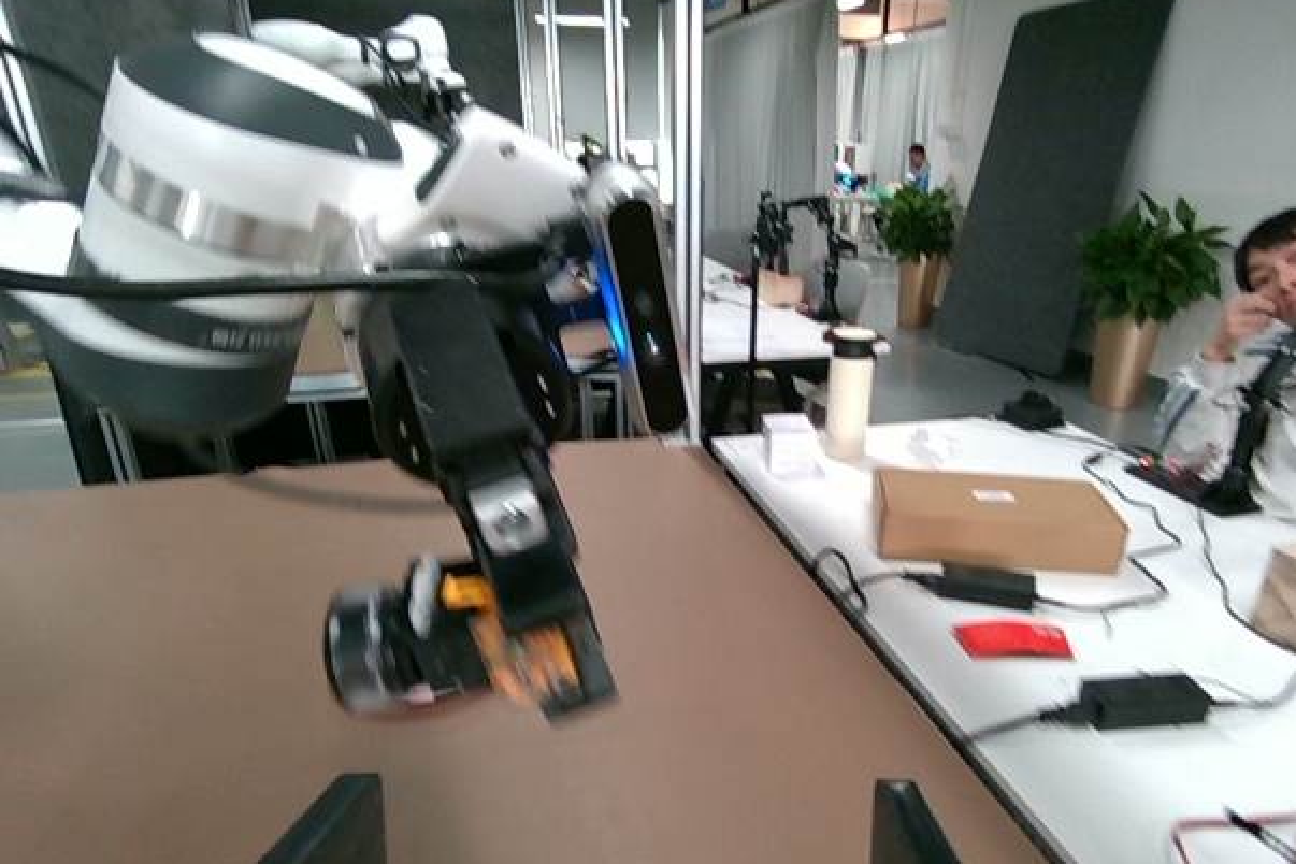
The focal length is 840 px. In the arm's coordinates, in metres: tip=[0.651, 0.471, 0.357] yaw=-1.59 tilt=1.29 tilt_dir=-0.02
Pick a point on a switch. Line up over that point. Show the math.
Switch: at (463, 645)
Going straight down, the gripper lands: below the image
Gap right in the image ≈ -0.081 m
Gap up in the image ≈ 0.160 m
Image right, in the arm's axes = (cos(yaw), sin(yaw)) = (cos(-1.59), sin(-1.59)) = (-0.019, -1.000)
Image up, in the arm's axes = (-sin(yaw), cos(yaw)) = (1.000, -0.019)
Move = gap right × image right + gap up × image up = -0.081 × (-0.019, -1.000) + 0.160 × (1.000, -0.019) = (0.162, 0.078) m
Target = tip + move = (0.651, 0.471) + (0.162, 0.078) = (0.813, 0.549) m
Length of the move = √(0.162² + 0.078²) = 0.180 m
Already lined up (within 0.02 m)? 0.180 ≥ 0.02, so no
